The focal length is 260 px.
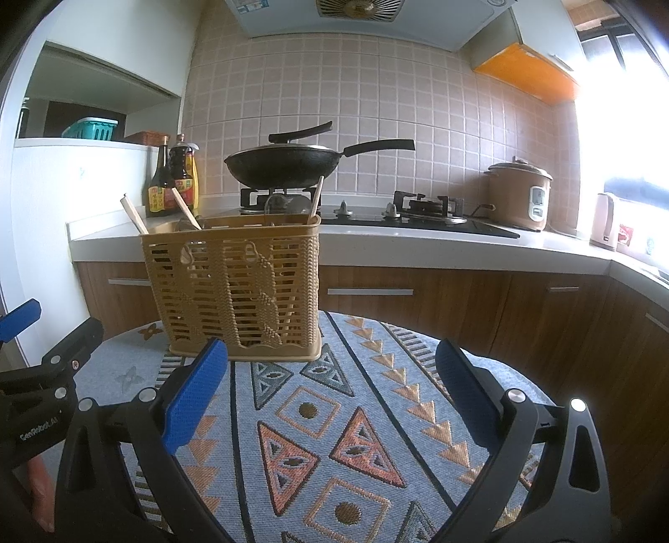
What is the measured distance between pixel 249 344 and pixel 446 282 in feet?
1.11

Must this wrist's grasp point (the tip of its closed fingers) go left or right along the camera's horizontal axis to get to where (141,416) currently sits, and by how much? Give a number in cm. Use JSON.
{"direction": "left", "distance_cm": 6.1}

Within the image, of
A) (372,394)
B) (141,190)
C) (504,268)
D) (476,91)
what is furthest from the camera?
(476,91)

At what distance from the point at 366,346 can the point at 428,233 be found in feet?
0.79

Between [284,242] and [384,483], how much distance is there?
20.7cm

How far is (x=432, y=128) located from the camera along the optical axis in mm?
849

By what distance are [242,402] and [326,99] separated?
3.220ft

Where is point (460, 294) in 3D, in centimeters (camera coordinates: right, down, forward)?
(23.4, 4.2, 43.5)

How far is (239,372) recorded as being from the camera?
23.9 centimetres

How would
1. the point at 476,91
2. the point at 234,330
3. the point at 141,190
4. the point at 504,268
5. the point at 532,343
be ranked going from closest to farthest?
1. the point at 234,330
2. the point at 504,268
3. the point at 532,343
4. the point at 141,190
5. the point at 476,91

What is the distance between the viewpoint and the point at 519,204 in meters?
0.71

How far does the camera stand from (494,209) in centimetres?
81.1

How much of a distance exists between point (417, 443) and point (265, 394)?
0.14 metres

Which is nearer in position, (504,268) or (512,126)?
(504,268)

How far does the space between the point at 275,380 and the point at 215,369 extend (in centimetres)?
15.2

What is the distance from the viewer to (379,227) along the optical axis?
1.527 feet

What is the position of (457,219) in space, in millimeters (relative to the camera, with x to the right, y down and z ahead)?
(327, -138, 615)

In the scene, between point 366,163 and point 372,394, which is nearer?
point 372,394

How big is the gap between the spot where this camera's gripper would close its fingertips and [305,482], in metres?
0.11

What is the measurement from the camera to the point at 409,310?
0.44 m

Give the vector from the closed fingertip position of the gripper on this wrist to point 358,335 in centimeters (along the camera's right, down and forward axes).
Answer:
(2.9, 4.2, 18.1)

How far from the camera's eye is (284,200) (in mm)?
629

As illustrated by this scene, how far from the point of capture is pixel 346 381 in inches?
9.26

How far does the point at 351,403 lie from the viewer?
210 mm

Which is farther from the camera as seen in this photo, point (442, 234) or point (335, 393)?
point (442, 234)

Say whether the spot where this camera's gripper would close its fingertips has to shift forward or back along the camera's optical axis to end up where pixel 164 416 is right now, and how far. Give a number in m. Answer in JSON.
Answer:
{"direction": "back", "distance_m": 0.070}

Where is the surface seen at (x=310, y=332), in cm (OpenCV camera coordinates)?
(-2.4, 6.1, 25.4)
